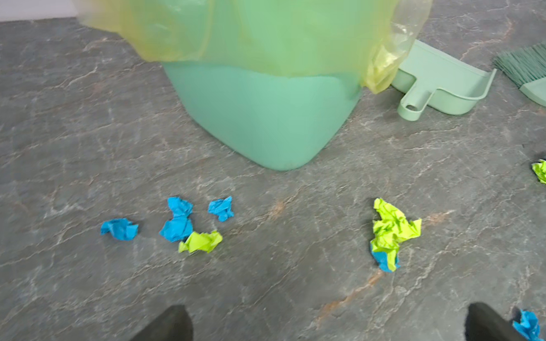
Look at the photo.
**Question:** Next, the distance between the point at 284,60 and the point at 54,297. Give it in mm. Just the number.
**Answer:** 264

**Question:** Tell me the distance from the viewpoint to the point at 52,325. Give it in mm. Just the number.
**Answer:** 259

**Question:** Depth check: is the point at 284,60 in front of the point at 299,325 from the camera's point of view?
**Answer:** yes

**Question:** Give me the range from the camera to the point at 54,297. Give it in mm. Just the number.
**Answer:** 270

**Question:** Distance, the point at 340,91 to the point at 416,61 (mm)? Just the number.
**Answer:** 250

**Question:** camera to the point at 340,91 distance pls
Give it in mm. Just the number.
**Answer:** 225

